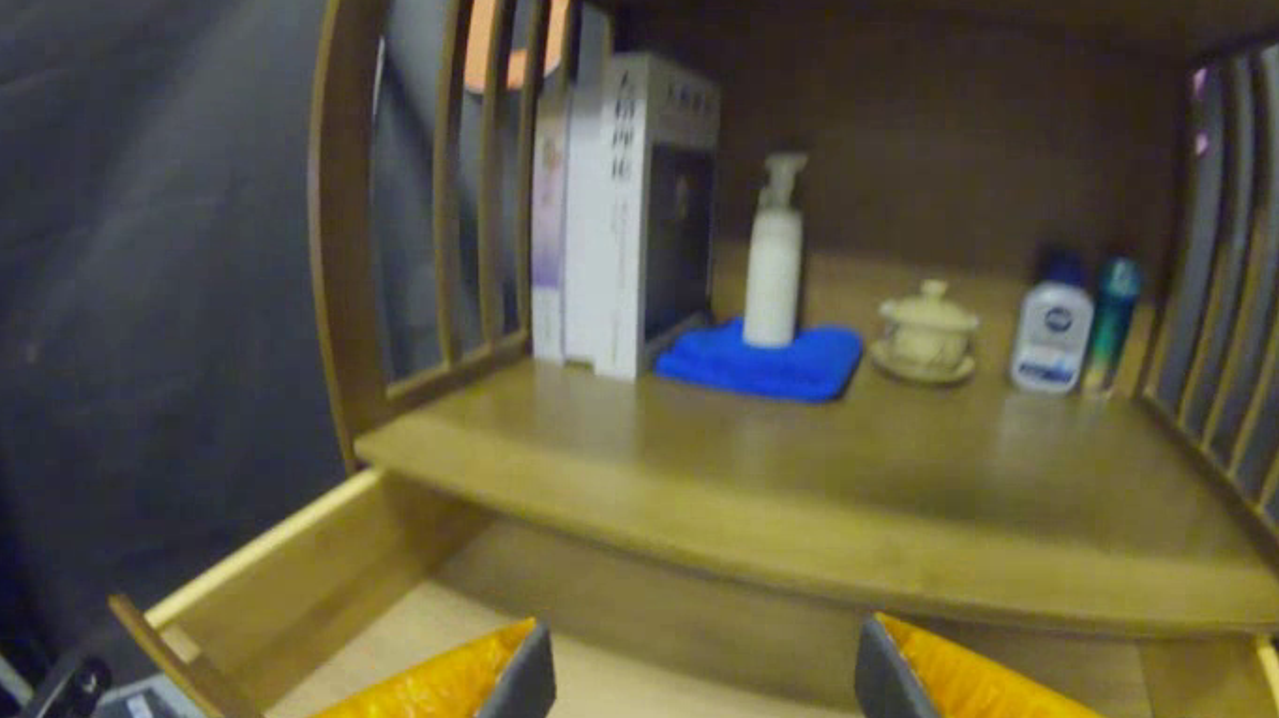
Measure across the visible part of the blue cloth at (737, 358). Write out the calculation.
Physical size ≈ 14.6 cm
Opposite edges: (661, 354), (854, 365)
Apparent size = √((854 - 661)² + (365 - 354)²) = 193 px
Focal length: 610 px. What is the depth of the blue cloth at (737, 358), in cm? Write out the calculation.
Depth = focal length × physical size / apparent size = 610 × 14.6 / 193 = 46.1 cm
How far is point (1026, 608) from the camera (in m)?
0.205
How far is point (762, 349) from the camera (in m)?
0.470
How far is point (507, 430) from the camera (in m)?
0.344
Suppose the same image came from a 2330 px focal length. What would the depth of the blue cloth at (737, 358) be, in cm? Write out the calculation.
Depth = focal length × physical size / apparent size = 2330 × 14.6 / 193 = 176.3 cm
